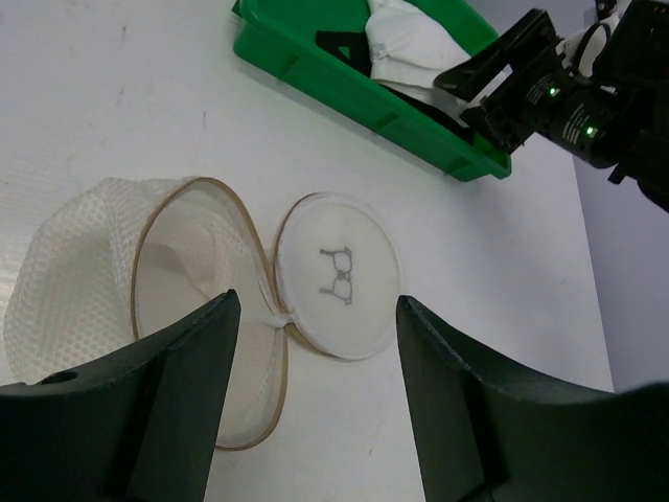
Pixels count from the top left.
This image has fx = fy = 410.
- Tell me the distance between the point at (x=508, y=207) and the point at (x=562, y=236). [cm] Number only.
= 16.7
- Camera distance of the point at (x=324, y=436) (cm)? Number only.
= 34.6
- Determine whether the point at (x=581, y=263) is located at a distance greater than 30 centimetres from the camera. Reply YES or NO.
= YES.
